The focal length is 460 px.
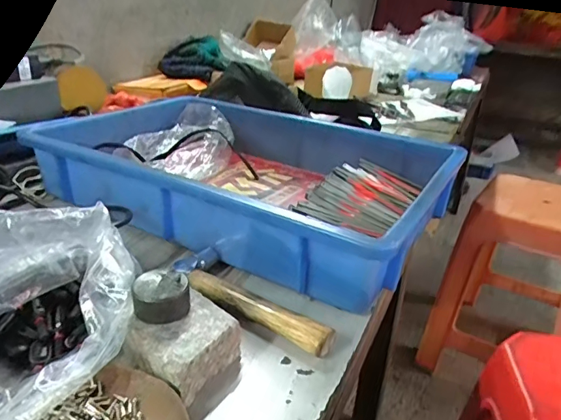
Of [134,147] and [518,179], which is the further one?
[518,179]

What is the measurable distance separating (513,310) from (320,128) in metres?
1.020

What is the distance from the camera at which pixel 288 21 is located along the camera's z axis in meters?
1.206

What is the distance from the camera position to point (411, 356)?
4.160ft

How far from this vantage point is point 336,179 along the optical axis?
0.507 meters

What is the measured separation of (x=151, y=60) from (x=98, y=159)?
1.867ft

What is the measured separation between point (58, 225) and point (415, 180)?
40.4cm

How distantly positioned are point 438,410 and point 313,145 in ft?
2.344

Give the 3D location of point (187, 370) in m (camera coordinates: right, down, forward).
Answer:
(-0.056, 0.097, 0.276)

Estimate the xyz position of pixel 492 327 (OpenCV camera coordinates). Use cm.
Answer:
(62.3, 34.5, 135.6)

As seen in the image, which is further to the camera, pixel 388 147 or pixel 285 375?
pixel 388 147

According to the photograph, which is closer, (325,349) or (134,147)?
(325,349)

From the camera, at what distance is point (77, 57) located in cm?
74.4

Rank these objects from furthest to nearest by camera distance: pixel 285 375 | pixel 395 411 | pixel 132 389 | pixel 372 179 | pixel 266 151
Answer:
pixel 395 411 > pixel 266 151 > pixel 372 179 > pixel 285 375 > pixel 132 389

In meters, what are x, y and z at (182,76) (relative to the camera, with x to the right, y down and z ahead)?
(-0.197, -0.270, 0.932)

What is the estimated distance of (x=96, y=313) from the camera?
0.988ft

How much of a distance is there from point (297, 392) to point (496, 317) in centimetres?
122.6

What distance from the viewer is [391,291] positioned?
1.292 ft

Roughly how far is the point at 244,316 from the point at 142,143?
1.137 feet

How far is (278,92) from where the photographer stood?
2.316 ft

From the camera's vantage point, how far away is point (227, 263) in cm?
41.9

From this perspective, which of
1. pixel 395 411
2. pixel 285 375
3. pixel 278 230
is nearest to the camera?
pixel 285 375

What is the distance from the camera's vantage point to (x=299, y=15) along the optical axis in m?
1.235
